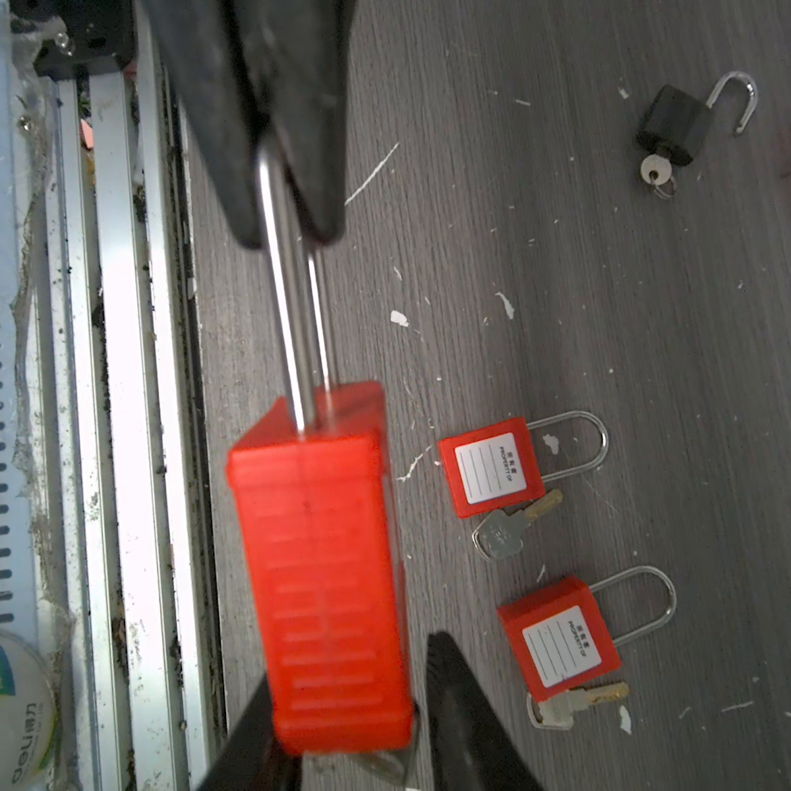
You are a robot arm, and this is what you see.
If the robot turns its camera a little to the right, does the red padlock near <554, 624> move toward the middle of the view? Yes
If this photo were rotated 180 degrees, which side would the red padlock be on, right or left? Left
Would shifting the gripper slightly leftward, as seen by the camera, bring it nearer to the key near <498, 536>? No
